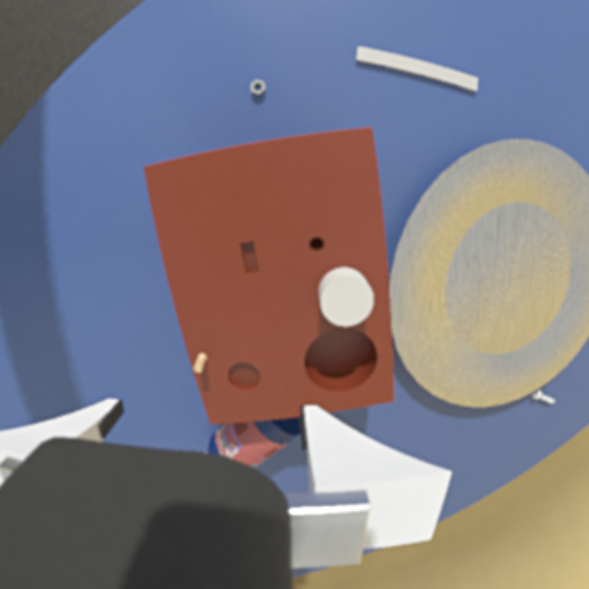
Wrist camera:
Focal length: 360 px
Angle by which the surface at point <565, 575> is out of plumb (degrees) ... 0
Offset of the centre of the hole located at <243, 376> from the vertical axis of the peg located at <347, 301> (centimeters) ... 8.2
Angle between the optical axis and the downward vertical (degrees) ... 19
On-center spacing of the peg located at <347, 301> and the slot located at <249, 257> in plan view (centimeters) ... 5.7
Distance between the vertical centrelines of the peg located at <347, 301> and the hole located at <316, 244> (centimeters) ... 3.2
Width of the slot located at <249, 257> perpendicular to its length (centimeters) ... 0.8
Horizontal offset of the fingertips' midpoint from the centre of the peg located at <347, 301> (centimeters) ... 6.1
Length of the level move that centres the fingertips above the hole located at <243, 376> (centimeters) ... 4.4
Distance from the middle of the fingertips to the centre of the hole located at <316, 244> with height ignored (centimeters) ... 5.9
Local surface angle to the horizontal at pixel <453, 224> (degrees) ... 16
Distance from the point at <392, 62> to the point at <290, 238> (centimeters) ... 16.2
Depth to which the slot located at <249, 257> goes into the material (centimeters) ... 0.4
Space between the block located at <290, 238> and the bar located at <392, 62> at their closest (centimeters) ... 6.1
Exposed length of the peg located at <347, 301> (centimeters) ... 1.6
